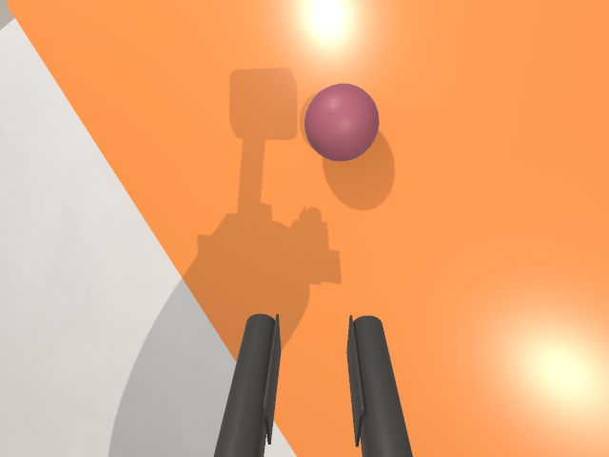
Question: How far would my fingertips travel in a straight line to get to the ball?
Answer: about 11 cm

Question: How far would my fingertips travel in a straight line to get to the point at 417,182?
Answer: about 13 cm

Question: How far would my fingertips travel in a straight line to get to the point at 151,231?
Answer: about 20 cm

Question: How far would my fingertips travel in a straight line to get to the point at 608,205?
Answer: about 17 cm

